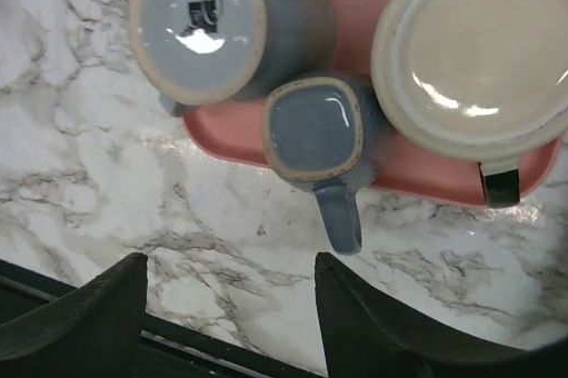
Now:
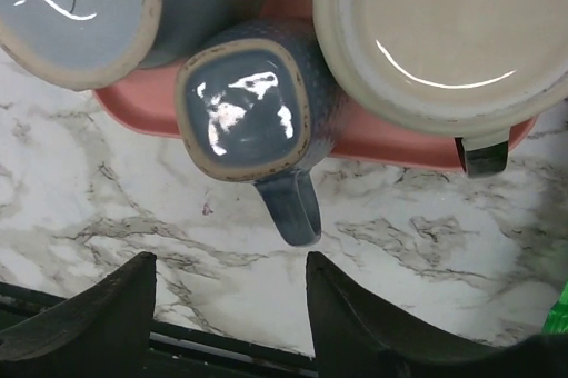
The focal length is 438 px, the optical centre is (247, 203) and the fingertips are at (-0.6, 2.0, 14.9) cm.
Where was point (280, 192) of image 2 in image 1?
[333, 198]
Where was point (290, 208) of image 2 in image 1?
[339, 214]
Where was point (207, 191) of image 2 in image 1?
[263, 214]
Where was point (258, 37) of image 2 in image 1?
[329, 76]
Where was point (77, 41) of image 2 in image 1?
[196, 71]
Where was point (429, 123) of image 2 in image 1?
[454, 149]
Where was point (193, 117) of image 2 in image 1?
[274, 130]
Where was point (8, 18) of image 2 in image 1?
[149, 51]
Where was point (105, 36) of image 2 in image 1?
[217, 69]
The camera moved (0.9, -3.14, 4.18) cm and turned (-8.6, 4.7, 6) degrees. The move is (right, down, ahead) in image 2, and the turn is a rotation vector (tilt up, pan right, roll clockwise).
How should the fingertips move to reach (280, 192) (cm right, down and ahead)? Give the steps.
In image 1: (333, 198)
Lens distortion: small
With the camera's turn undone = (333, 198) rotated by (8.6, -4.7, -6) degrees = (293, 125)
Shift in y = 125 - 192 = -67 px
Pixels from centre = 125 - 203 = -78 px
Depth = (focal length * move down - pixels from centre * move ahead) / shift = (438 * (-3.14) - (-78) * 4.18) / (-67) = (-1375.32 - (-326.04)) / (-67) = -1049.28 / (-67) = 15.7 cm
Right of the camera = (x - centre x) * depth / focal length = (280 - 247) * 15.7 / 438 = 1.2 cm
Down from the camera = (y - centre y) * depth / focal length = (192 - 203) * 15.7 / 438 = -0.4 cm
Offset = (right, down, depth) - fingertips = (1.2, -0.4, 15.7) - (-0.6, 2.0, 14.9) = (1.8, -2.4, 0.8) cm
If I closed now, would that point be between the fingertips? no
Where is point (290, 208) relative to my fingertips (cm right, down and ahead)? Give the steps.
In image 1: (339, 214)
Lens distortion: small
With the camera's turn undone = (339, 214) rotated by (8.6, -4.7, -6) degrees = (300, 141)
Shift in y = 141 - 208 = -67 px
Pixels from centre = 141 - 203 = -62 px
Depth = (focal length * move down - pixels from centre * move ahead) / shift = (438 * (-3.14) - (-62) * 4.18) / (-67) = (-1375.32 - (-259.16)) / (-67) = -1116.16 / (-67) = 16.7 cm
Right of the camera = (x - centre x) * depth / focal length = (290 - 247) * 16.7 / 438 = 1.6 cm
Down from the camera = (y - centre y) * depth / focal length = (208 - 203) * 16.7 / 438 = 0.2 cm
Offset = (right, down, depth) - fingertips = (1.6, 0.2, 16.7) - (-0.6, 2.0, 14.9) = (2.2, -1.8, 1.8) cm
If I closed now, would that point be between the fingertips? no
